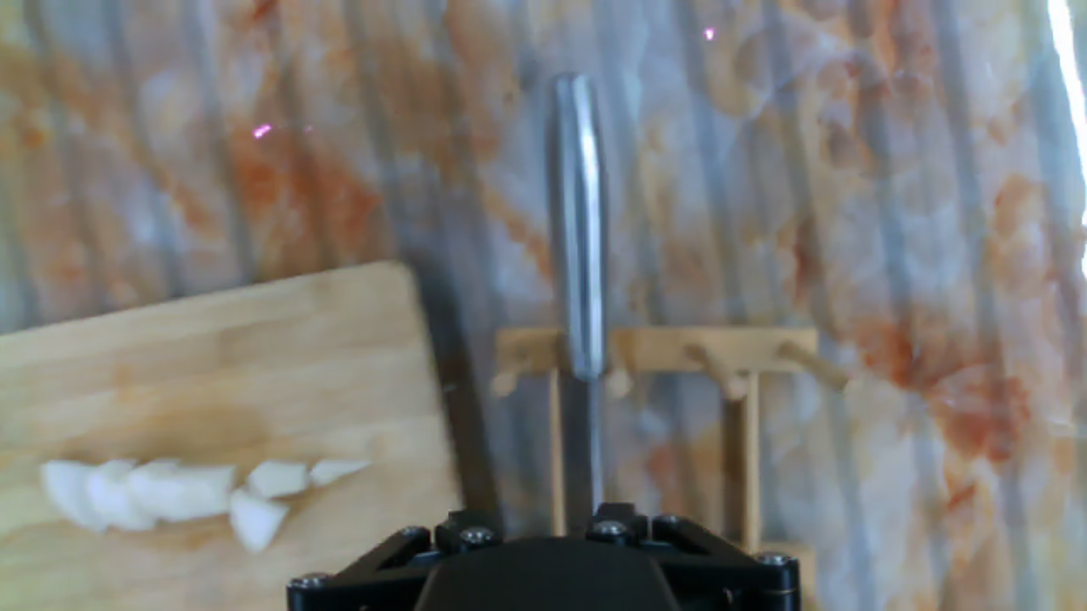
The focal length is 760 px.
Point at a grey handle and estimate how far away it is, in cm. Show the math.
Position in the image: (580, 197)
Edges: (574, 75), (585, 378)
Size in the image = sqrt((585 - 574)^2 + (378 - 75)^2) = 303 px
Real size: about 11.8 cm
Distance from the camera = focal length * real size / size in the image = 760 * 11.8 / 303 = 29.6 cm
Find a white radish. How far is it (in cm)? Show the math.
Position in the image: (259, 515)
Edges: (244, 546), (261, 498)
Size in the image = sqrt((261 - 244)^2 + (546 - 498)^2) = 51 px
Real size: about 2.5 cm
Distance from the camera = focal length * real size / size in the image = 760 * 2.5 / 51 = 37.3 cm
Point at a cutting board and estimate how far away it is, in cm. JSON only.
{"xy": [277, 370], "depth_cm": 38.5}
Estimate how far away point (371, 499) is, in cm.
39.0
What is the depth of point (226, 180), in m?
0.394
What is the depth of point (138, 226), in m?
0.398
